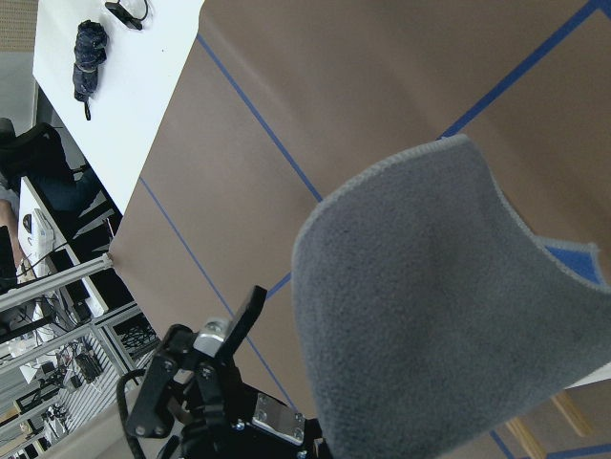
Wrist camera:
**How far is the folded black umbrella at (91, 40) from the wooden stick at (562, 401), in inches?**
46.7 inches.

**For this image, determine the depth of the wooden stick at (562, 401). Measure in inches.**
16.5 inches.

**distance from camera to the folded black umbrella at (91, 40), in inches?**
42.3 inches.

